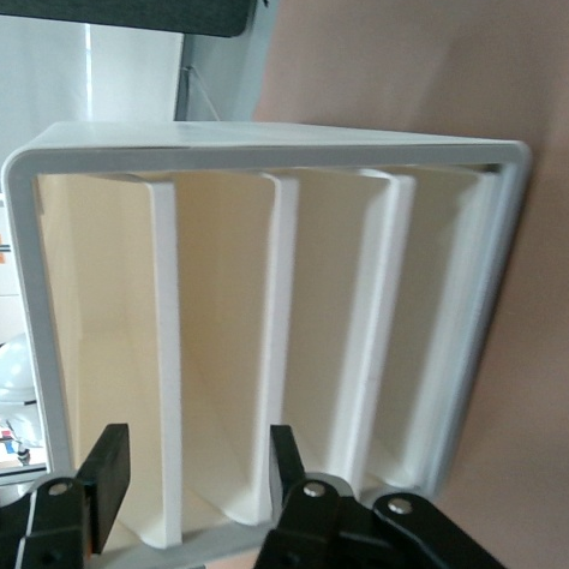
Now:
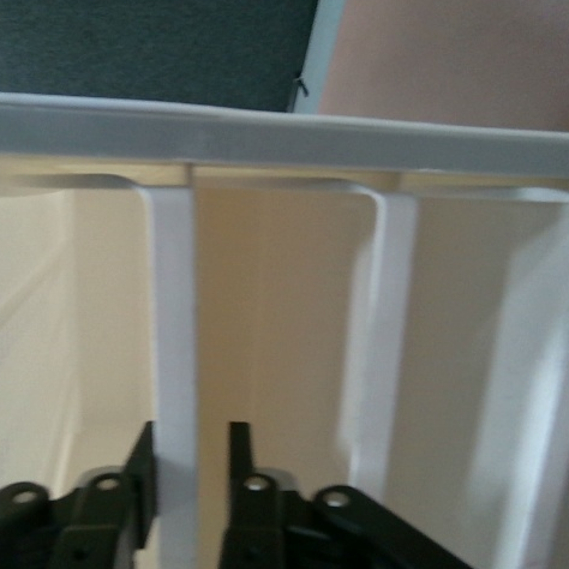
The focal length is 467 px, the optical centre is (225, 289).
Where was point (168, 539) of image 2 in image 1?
[170, 370]
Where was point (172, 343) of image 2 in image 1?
[168, 265]
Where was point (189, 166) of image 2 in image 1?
[174, 172]
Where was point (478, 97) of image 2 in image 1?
[381, 68]
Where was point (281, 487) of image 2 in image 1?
on the gripper
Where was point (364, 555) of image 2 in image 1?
on the gripper
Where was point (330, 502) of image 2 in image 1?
on the gripper
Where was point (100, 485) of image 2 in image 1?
on the gripper
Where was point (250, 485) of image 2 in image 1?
on the gripper
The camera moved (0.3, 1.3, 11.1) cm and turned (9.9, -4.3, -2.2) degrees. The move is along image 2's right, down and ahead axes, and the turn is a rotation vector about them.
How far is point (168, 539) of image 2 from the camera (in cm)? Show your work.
Match in image 1: (170, 370)
Lens distortion: small
Corrected for the turn = (170, 370) rotated by (-9.9, 4.3, 2.2) degrees = (199, 454)
Shift in y = 454 − 539 = -85 px
Pixels from centre = 454 − 289 = 165 px
Depth = (focal length × move down − pixels from centre × move ahead) / shift = (467 × 1.3 − 165 × 11.1) / (-85) = (607.1 − 1831.5) / (-85) = -1224.4 / (-85) = 14.4 cm
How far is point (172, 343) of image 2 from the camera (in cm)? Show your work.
Match in image 1: (168, 265)
Lens distortion: small
Corrected for the turn = (168, 265) rotated by (-9.9, 4.3, 2.2) degrees = (203, 344)
Shift in x = 203 − 172 = 31 px
Pixels from centre = 203 − 225 = -22 px
Depth = (focal length × move right − pixels from centre × move ahead) / shift = (467 × 0.3 − (-22) × 11.1) / 31 = (140.1 − (-244.2)) / 31 = 384.3 / 31 = 12.4 cm
